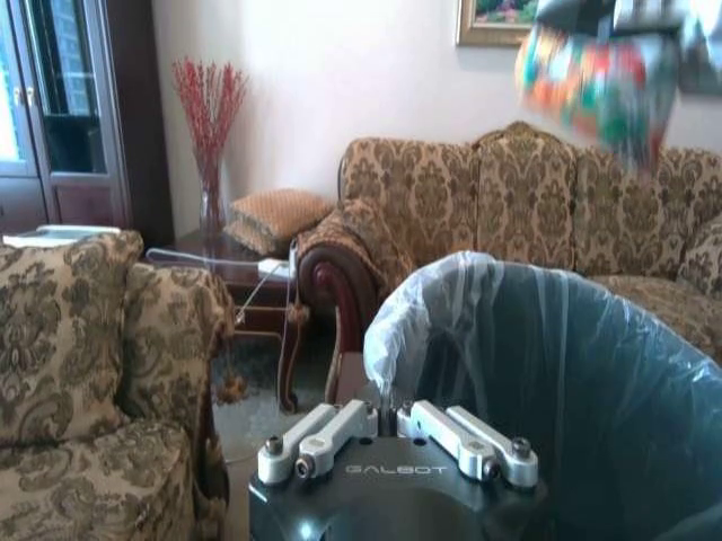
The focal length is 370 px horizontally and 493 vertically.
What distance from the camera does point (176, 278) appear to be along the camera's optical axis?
1.01 meters

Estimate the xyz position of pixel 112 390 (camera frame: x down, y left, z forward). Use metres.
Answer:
(0.211, 0.606, 0.866)

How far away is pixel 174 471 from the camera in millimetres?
808

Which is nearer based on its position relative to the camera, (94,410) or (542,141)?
(94,410)

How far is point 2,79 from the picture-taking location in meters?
1.84

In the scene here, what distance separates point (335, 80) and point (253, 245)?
89.7cm

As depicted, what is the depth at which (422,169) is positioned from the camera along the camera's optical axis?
1935 millimetres

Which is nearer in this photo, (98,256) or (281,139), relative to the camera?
(98,256)

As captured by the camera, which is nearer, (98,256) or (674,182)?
(98,256)

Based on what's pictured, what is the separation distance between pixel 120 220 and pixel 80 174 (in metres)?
0.26

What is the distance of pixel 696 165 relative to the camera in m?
1.87

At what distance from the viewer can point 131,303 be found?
94.7 cm

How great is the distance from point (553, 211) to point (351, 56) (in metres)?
1.30

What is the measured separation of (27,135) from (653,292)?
123.61 inches

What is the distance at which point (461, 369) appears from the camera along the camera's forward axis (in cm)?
27.8

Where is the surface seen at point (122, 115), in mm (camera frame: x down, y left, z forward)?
(-604, 1254, 1869)

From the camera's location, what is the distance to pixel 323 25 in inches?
82.70
